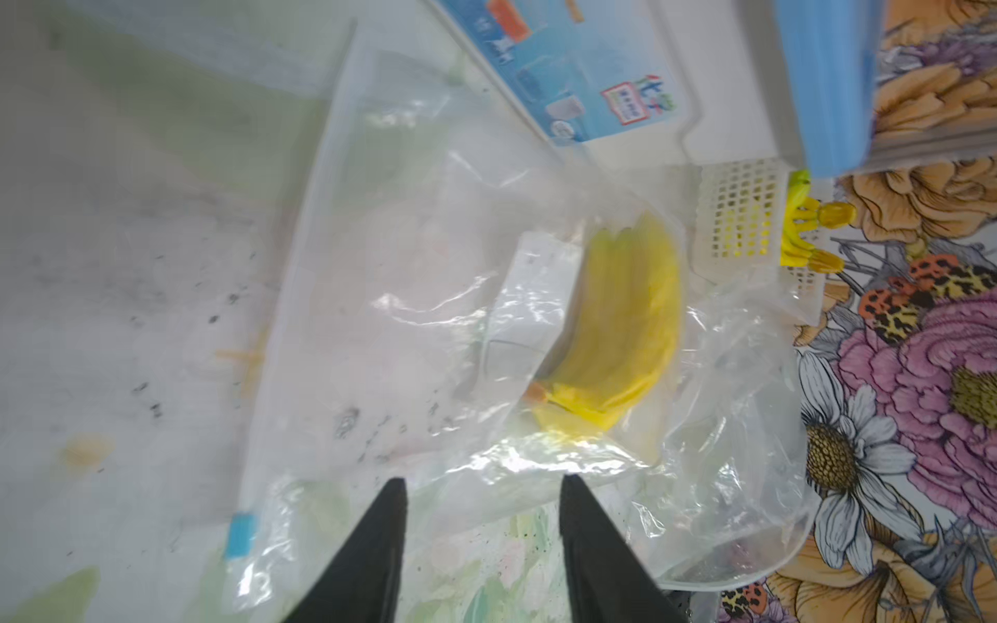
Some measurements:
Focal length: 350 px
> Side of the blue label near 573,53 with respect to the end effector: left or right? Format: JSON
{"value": "right"}
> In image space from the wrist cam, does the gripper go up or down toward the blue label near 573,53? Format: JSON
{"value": "up"}
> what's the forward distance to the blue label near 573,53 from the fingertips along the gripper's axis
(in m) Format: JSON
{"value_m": 0.173}
